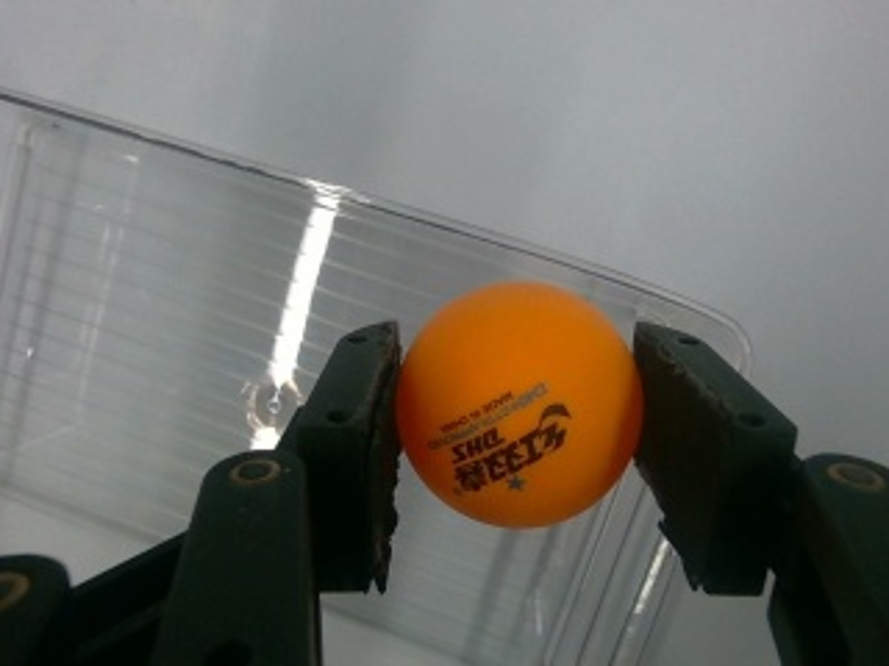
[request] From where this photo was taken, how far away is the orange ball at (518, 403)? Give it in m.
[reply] 0.075 m
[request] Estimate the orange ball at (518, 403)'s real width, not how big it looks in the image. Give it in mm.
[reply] 34 mm
